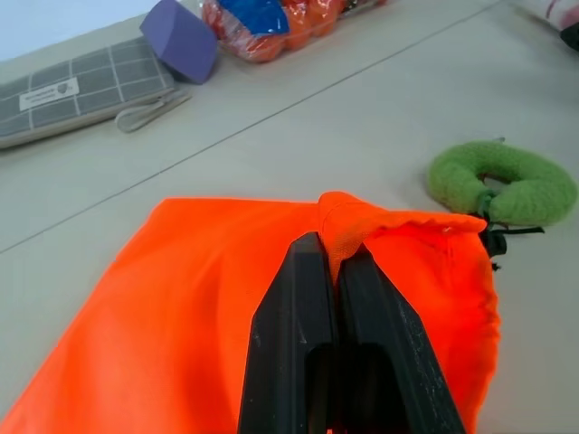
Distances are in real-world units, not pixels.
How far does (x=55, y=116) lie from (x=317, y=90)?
9.28 inches

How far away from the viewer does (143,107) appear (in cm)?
31.9

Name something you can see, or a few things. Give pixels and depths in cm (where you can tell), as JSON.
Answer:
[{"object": "black cord", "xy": [496, 242]}, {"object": "orange pouch", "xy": [181, 307], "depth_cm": 16.2}, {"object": "lime-green ring", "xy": [501, 181]}]

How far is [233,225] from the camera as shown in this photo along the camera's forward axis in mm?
192

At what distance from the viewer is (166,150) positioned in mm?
288

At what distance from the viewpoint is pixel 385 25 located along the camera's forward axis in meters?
0.390

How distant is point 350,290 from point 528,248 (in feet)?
0.524

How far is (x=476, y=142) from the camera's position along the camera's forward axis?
8.83 inches

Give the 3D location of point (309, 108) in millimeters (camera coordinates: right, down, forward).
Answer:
(18, -93, 301)

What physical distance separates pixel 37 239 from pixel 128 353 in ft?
0.447

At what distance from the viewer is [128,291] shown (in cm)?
17.3

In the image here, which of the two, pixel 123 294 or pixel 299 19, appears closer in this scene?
pixel 123 294

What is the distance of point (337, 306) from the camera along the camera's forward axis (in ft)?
0.229

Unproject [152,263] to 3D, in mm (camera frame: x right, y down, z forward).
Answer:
(-70, 23, 184)

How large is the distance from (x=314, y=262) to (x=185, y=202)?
156mm

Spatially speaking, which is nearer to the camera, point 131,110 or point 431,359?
point 431,359

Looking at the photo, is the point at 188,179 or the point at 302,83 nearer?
the point at 188,179

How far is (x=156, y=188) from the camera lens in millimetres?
258
